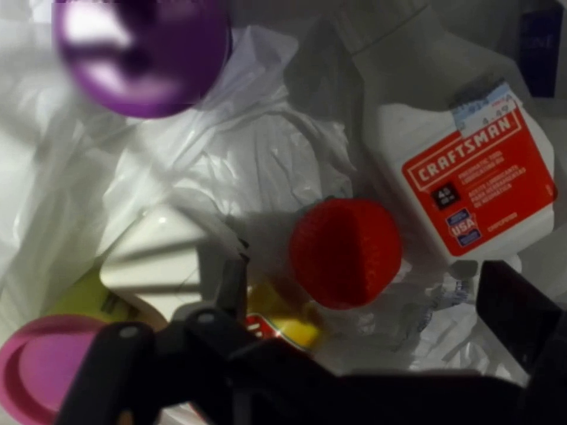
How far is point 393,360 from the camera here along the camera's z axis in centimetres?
21.2

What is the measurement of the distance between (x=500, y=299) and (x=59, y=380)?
0.155m

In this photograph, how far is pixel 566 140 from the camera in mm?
156

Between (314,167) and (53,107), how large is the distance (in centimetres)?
9.8

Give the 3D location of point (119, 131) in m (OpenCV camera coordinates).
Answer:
(-0.065, -0.032, 0.172)

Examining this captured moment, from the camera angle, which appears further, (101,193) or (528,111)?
(101,193)

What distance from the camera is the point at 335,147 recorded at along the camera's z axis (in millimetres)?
176

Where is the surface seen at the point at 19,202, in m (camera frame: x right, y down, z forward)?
(-0.080, -0.003, 0.131)

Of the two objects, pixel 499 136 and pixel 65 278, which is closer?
pixel 499 136

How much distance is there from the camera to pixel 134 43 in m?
0.112

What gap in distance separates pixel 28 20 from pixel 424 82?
0.122 metres

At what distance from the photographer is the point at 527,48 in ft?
0.513

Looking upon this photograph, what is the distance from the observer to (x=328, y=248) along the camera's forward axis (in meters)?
0.161

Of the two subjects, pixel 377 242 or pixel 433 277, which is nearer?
pixel 377 242

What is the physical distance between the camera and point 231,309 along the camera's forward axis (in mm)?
125

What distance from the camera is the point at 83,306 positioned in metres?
0.161

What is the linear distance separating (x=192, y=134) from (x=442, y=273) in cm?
12.2
